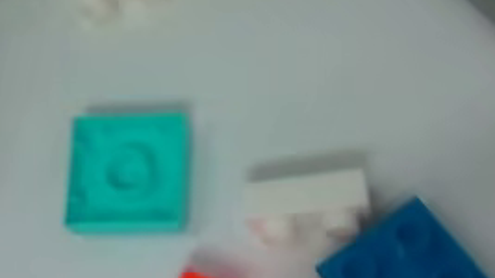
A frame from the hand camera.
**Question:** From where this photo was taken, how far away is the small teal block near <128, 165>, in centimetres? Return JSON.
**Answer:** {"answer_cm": 31.0}

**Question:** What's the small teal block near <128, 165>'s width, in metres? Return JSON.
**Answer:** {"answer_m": 0.033}

